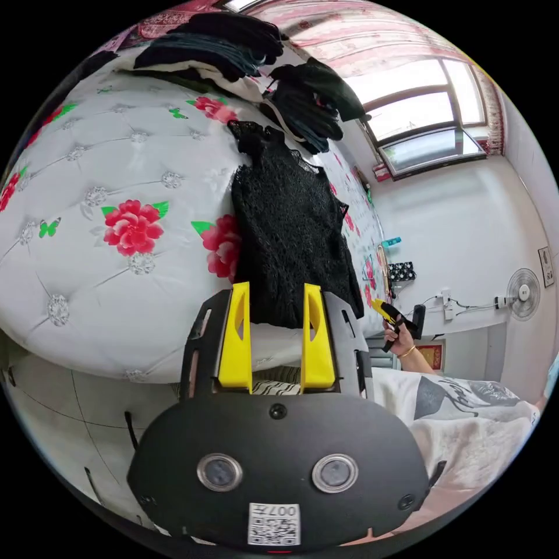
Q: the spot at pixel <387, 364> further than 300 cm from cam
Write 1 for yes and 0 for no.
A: 0
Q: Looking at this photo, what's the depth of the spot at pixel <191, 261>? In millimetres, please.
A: ~192 mm
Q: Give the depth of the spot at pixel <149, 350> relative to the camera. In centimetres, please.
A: ~13.6 cm
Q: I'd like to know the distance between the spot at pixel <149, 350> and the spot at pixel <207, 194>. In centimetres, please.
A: ~23.3 cm
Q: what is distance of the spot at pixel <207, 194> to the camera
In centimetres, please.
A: ~22.3 cm
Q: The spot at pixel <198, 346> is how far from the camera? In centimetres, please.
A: ~7.2 cm
